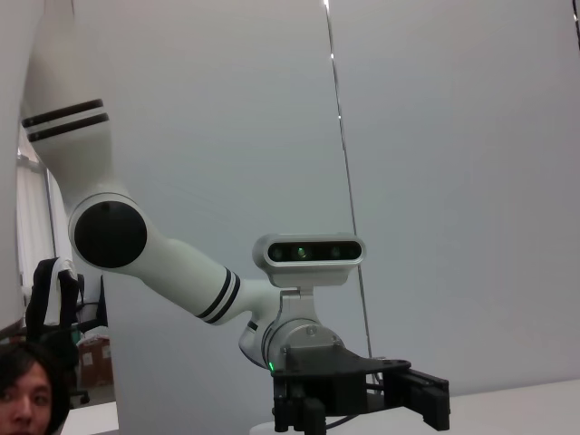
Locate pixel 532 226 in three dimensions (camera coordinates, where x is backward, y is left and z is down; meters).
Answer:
(-0.885, -0.378, 0.012)

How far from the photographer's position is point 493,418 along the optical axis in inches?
28.99

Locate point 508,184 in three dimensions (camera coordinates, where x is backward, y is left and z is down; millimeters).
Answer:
(-887, -342, -55)

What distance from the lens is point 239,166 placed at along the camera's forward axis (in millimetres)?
869

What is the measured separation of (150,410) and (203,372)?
0.320 feet

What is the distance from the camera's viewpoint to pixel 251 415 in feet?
2.79

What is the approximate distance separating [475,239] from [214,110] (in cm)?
46.5

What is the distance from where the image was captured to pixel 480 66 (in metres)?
0.89

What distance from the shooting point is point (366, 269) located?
0.88 metres

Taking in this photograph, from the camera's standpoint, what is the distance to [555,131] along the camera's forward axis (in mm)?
892

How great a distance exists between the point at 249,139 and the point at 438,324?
421 mm

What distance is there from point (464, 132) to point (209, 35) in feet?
1.43

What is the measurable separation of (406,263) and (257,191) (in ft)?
0.87

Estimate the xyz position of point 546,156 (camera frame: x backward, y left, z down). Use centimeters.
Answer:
(-89.0, -40.1, -10.0)

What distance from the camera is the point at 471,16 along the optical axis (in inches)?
35.31

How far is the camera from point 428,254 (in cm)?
88.1

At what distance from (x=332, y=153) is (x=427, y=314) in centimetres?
29.9

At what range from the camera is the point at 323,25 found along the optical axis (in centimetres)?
88.5
